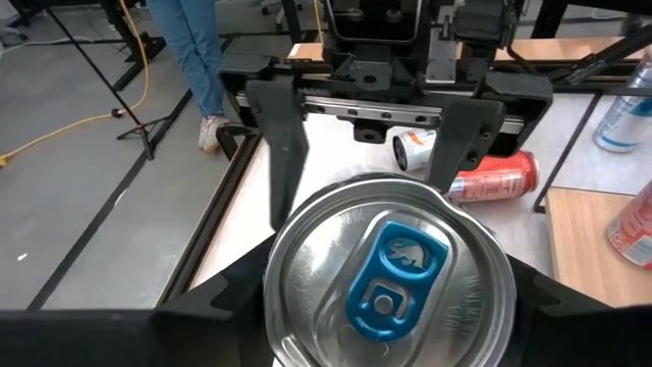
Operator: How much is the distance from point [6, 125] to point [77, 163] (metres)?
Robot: About 0.92 m.
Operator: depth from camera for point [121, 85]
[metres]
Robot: About 2.41 m.
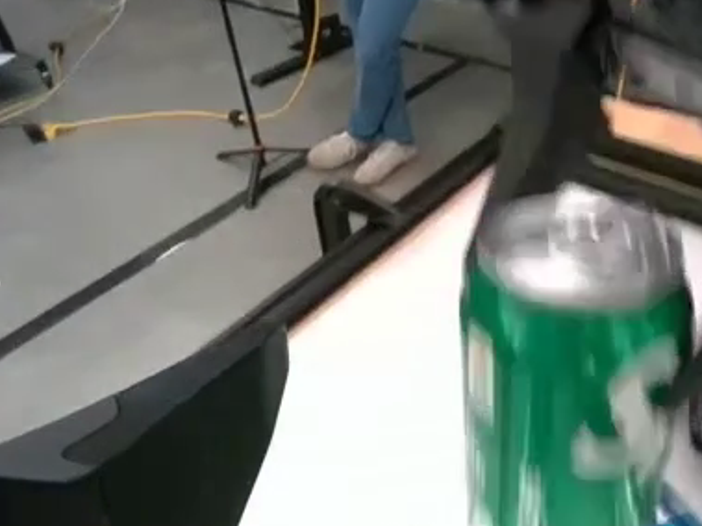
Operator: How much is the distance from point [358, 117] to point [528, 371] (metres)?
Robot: About 1.80 m.
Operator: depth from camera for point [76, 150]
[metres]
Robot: About 2.40 m.
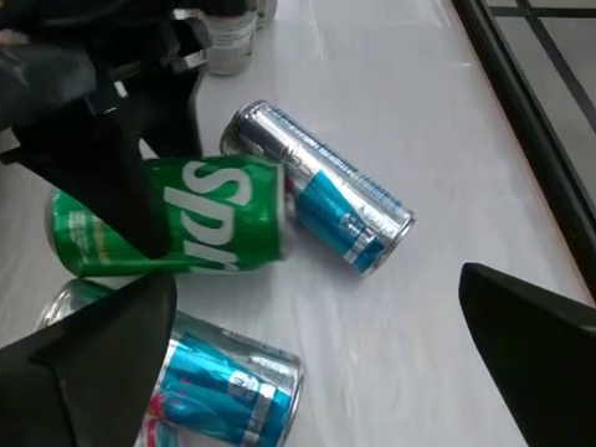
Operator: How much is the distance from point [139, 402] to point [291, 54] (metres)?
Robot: About 0.36 m.
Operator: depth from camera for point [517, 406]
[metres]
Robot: About 0.09 m.
